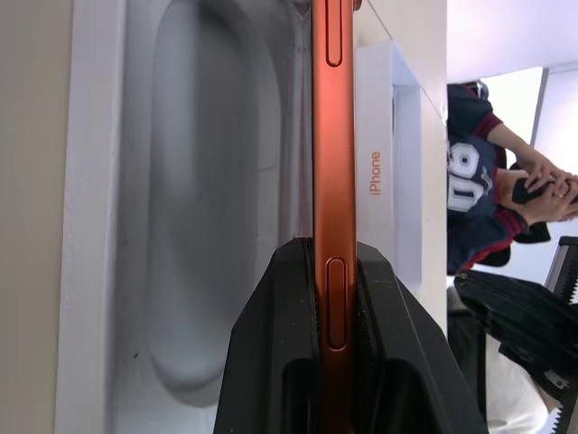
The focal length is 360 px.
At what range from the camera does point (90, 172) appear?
84 millimetres

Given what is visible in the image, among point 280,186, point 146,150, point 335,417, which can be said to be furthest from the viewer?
point 280,186

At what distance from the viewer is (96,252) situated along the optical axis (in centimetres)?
8.3

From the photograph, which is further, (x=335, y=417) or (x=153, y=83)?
(x=153, y=83)

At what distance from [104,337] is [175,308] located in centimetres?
2.7

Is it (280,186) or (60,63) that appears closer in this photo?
(60,63)

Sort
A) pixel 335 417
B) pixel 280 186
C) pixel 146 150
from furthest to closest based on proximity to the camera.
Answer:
pixel 280 186 > pixel 146 150 > pixel 335 417

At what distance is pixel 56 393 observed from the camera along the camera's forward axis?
0.085m

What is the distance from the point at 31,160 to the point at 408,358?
0.292 feet

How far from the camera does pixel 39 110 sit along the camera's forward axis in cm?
8.1

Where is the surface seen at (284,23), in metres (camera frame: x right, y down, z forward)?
(-0.001, -0.075, 0.136)

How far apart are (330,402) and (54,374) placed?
6.7 cm

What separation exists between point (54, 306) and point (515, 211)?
3.629ft

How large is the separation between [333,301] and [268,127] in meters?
0.095

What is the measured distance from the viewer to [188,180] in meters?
0.117

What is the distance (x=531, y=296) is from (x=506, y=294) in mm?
15

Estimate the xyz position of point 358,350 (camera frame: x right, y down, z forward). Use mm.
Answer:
(13, 25, 67)

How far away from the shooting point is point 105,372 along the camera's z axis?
0.272 ft

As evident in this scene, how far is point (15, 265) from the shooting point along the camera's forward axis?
7.9 cm

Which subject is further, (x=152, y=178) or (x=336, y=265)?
(x=152, y=178)

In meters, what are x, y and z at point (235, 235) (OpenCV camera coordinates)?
(-0.020, 0.006, 0.136)

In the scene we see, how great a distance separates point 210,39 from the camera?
0.403ft

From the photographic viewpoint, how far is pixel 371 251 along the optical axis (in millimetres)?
81
